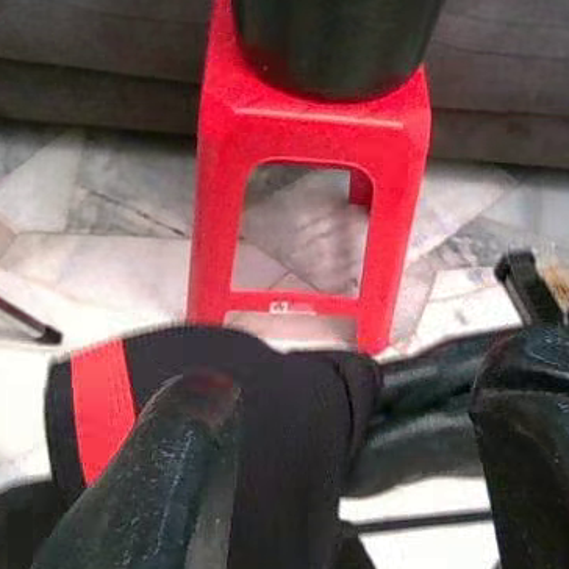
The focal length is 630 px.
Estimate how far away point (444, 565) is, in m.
0.795
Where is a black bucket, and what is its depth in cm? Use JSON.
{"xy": [333, 42], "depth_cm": 62.5}
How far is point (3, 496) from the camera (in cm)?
18.0
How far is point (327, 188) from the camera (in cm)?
114.5
